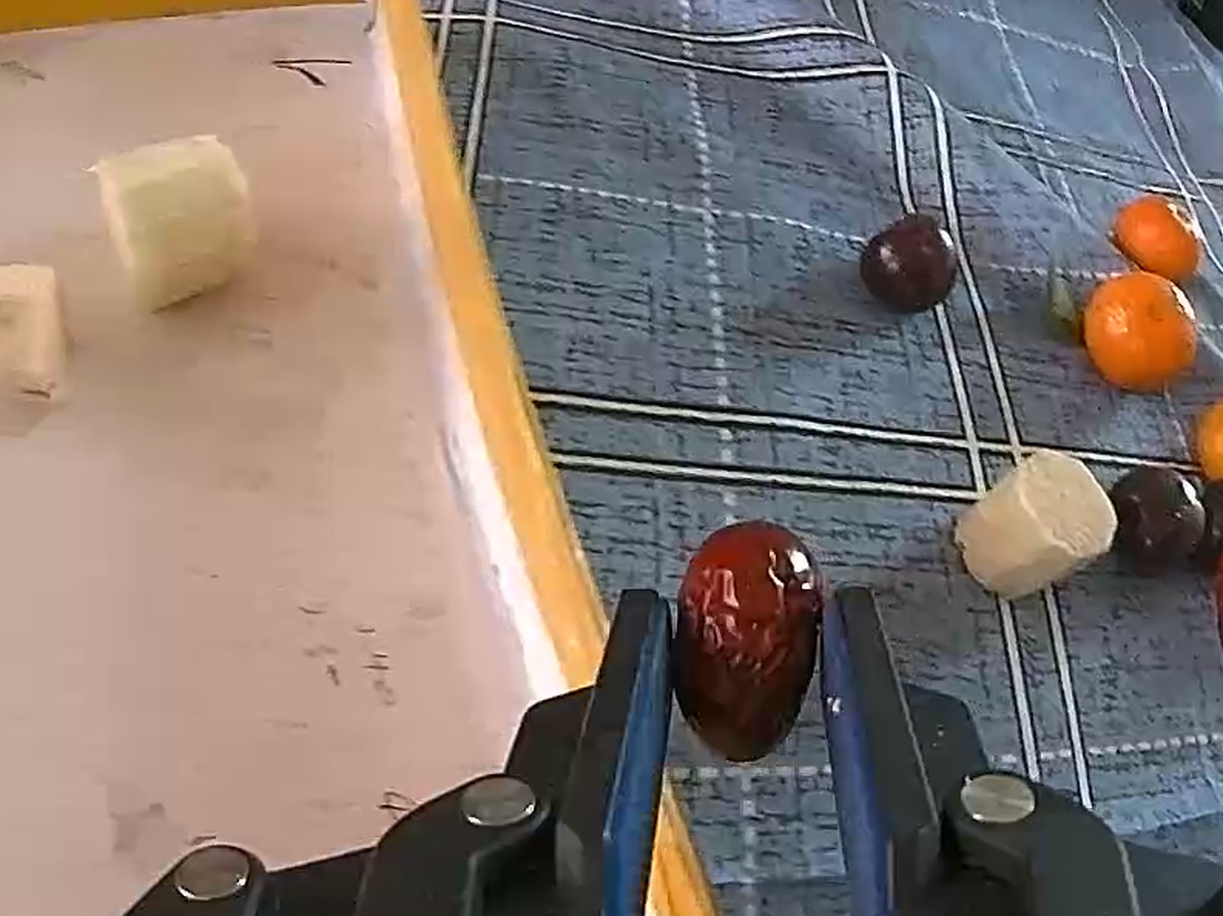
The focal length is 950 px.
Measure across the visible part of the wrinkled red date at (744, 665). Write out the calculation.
Real size ≈ 3.3 cm
Endpoints: (736, 764), (756, 519)
Size in the image = √((756 - 736)² + (764 - 519)²) = 246 px
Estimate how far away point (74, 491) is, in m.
0.161
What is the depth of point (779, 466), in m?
0.232
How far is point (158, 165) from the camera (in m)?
0.177
